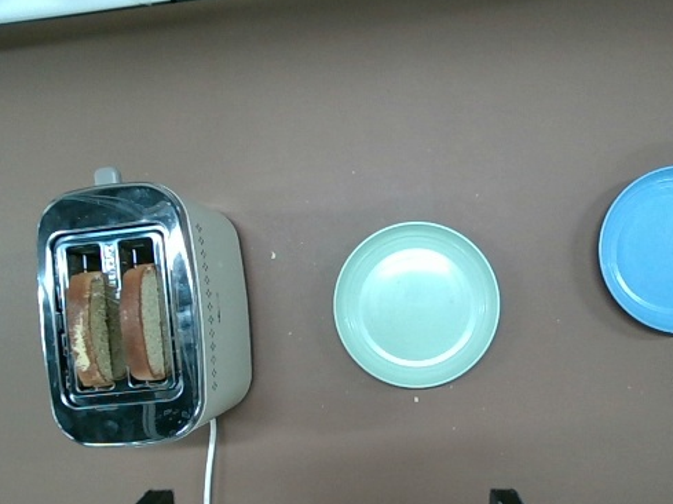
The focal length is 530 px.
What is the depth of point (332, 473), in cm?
66.7
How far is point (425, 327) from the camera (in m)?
0.652
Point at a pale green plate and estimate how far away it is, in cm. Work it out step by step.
Pixel: (416, 300)
Edge pixels: (417, 222), (417, 387)
Span in pixels = 387 − 222 = 165 px
Physical span ≈ 19.9 cm
Distance = focal length × physical span ÷ span in pixels = 530 × 19.9 ÷ 165 = 63.9 cm
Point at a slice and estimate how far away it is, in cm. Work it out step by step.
Pixel: (141, 310)
Edge pixels: (137, 268), (148, 380)
Span in pixels = √((148 − 137)² + (380 − 268)²) = 113 px
Physical span ≈ 10.0 cm
Distance = focal length × physical span ÷ span in pixels = 530 × 10.0 ÷ 113 = 46.9 cm
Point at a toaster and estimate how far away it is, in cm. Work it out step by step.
Pixel: (110, 227)
Edge pixels: (134, 184), (154, 442)
Span in pixels = √((154 − 134)² + (442 − 184)²) = 259 px
Physical span ≈ 24.3 cm
Distance = focal length × physical span ÷ span in pixels = 530 × 24.3 ÷ 259 = 49.7 cm
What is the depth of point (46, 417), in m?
0.691
